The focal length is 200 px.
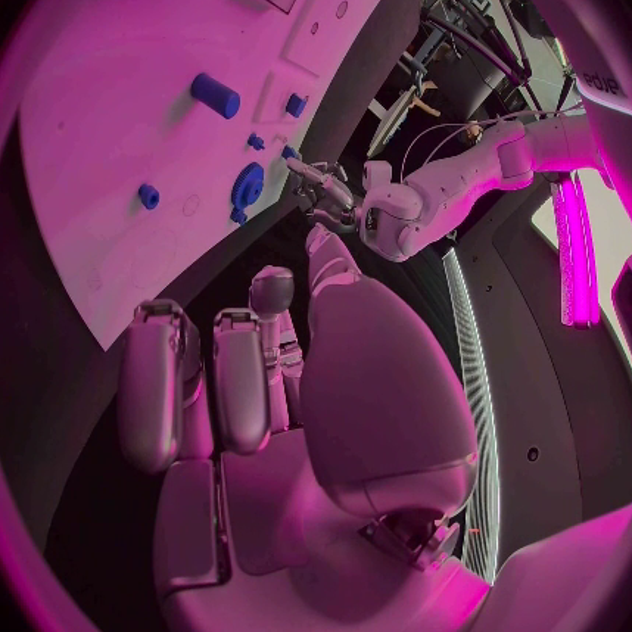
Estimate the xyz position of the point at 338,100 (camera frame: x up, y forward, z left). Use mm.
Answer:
(377, 334, -46)

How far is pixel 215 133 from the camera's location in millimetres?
148

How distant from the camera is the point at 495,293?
175.9 cm

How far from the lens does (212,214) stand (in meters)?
0.235

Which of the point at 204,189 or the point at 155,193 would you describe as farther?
the point at 204,189

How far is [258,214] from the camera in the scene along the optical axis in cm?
39.0

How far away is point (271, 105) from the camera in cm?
18.0

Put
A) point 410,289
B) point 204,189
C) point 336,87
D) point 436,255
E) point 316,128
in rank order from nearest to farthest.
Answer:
point 204,189
point 336,87
point 316,128
point 410,289
point 436,255

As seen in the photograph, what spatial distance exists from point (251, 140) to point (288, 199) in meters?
0.315

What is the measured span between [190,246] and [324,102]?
0.320m

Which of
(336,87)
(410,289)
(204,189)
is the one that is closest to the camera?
(204,189)

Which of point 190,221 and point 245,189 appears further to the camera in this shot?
point 245,189

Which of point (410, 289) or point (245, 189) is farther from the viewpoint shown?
point (410, 289)

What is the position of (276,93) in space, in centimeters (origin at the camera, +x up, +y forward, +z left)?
(20.5, 17.1, 4.8)

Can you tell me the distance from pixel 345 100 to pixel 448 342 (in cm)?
200.9

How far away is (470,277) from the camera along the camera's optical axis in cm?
220.5

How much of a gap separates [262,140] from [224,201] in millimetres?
84

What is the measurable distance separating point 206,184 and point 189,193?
0.086ft

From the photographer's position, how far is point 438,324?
1729mm

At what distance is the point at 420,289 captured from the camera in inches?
68.67

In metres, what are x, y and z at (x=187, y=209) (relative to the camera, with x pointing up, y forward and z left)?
(0.093, 0.182, 0.143)

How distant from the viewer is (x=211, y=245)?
0.279 metres

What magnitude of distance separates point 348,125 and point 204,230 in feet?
1.859
